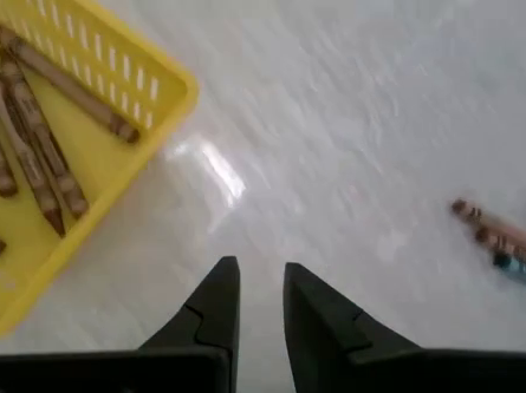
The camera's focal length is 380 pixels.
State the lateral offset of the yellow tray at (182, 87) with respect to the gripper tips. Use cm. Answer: left: 3 cm
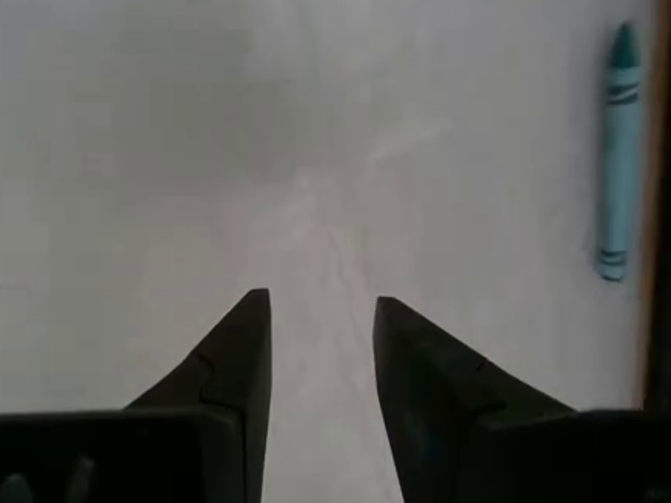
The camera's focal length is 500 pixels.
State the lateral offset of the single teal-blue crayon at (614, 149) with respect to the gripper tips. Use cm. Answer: right: 11 cm
